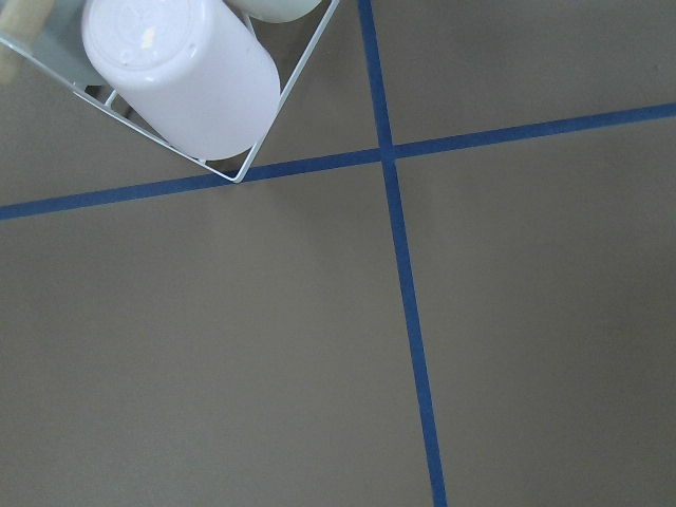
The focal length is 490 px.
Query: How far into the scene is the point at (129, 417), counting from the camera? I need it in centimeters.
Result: Roughly 36.8 centimeters from the viewpoint.
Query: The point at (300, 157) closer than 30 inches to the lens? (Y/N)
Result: Y
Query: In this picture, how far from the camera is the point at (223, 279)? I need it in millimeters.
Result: I'd estimate 365 millimeters.
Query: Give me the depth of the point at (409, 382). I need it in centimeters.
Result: Maybe 36.6 centimeters.
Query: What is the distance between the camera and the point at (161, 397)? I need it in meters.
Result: 0.367 meters.
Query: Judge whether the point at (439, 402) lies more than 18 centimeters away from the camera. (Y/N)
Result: Y
